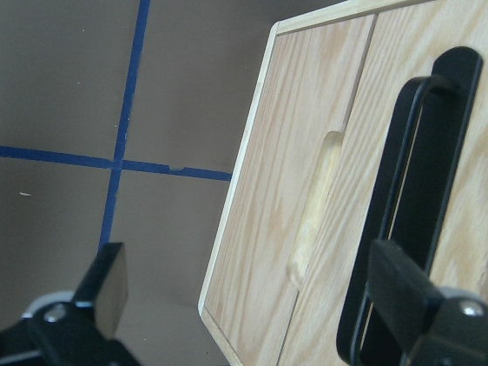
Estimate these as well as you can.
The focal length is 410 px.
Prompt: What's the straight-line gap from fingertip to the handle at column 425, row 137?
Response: 13 centimeters.

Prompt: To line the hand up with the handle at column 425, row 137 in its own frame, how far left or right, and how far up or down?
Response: 10 centimeters right, 3 centimeters up.

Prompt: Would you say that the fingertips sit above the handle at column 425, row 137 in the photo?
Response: No.

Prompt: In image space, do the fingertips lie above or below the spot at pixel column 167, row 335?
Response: Above.

